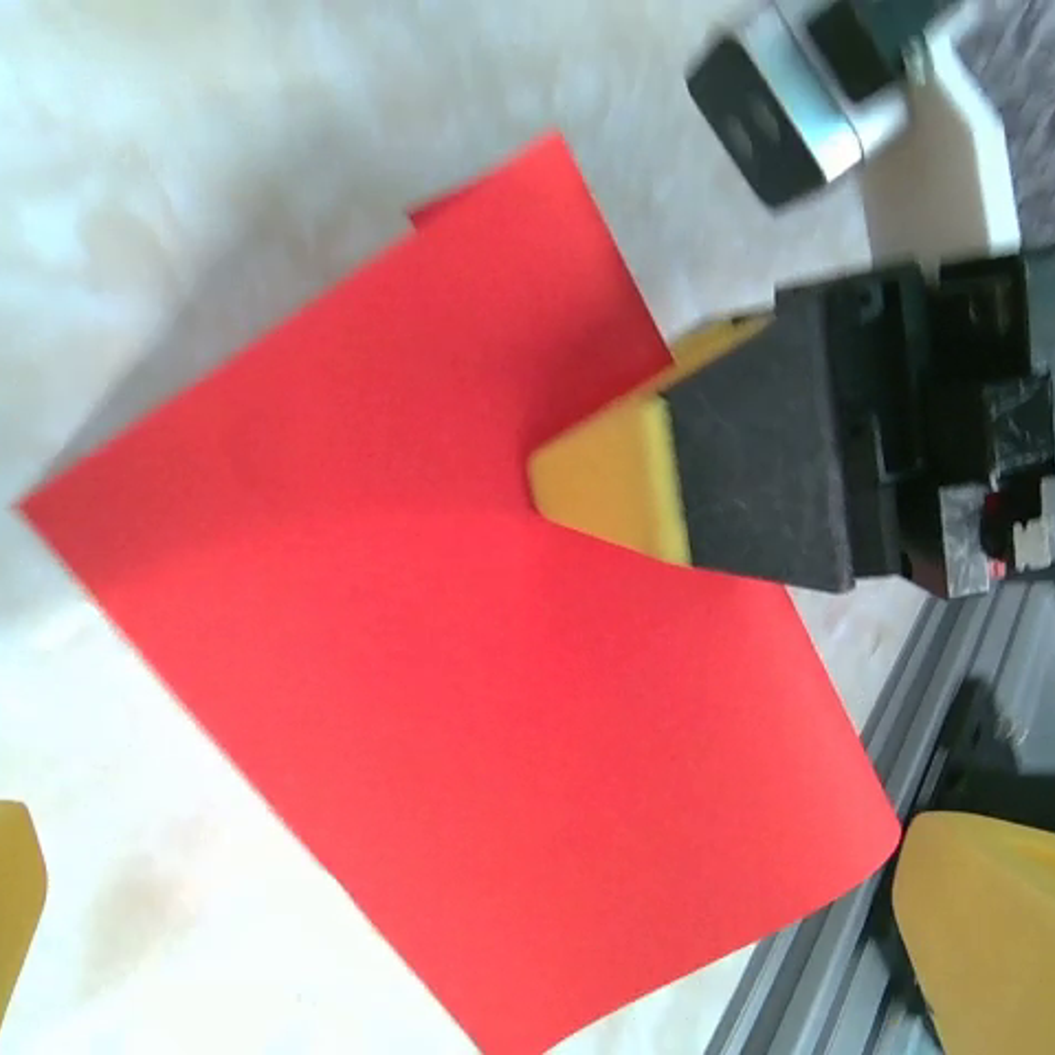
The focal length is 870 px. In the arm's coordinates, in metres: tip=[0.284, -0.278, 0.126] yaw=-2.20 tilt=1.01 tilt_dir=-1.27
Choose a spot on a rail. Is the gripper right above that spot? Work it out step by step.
Rail: pixel (917, 726)
Where the gripper would land: (74, 820)
Error right in the image ~ 0.411 m
Error up in the image ~ 0.041 m
Image right, in the arm's axes = (cos(yaw), sin(yaw)) = (cos(-2.20), sin(-2.20)) = (-0.589, -0.808)
Image up, in the arm's axes = (-sin(yaw), cos(yaw)) = (0.808, -0.589)
Move = error right * image right + error up * image up = 0.411 * (-0.589, -0.808) + 0.041 * (0.808, -0.589) = (-0.209, -0.356) m
Target = tip + move = (0.284, -0.278) + (-0.209, -0.356) = (0.075, -0.634) m
Distance to move = sqrt((-0.209)**2 + (-0.356)**2) = 0.413 m
Lined up (within 0.02 m)? 0.413 >= 0.02, so no
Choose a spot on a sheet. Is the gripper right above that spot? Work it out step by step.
Sheet: pixel (414, 660)
Where the gripper would land: (74, 820)
Error right in the image ~ 0.056 m
Error up in the image ~ 0.035 m
Image right, in the arm's axes = (cos(yaw), sin(yaw)) = (cos(-2.20), sin(-2.20)) = (-0.589, -0.808)
Image up, in the arm's axes = (-sin(yaw), cos(yaw)) = (0.808, -0.589)
Move = error right * image right + error up * image up = 0.056 * (-0.589, -0.808) + 0.035 * (0.808, -0.589) = (-0.005, -0.066) m
Target = tip + move = (0.284, -0.278) + (-0.005, -0.066) = (0.279, -0.344) m
Distance to move = sqrt((-0.005)**2 + (-0.066)**2) = 0.066 m
Lined up (within 0.02 m)? 0.066 >= 0.02, so no
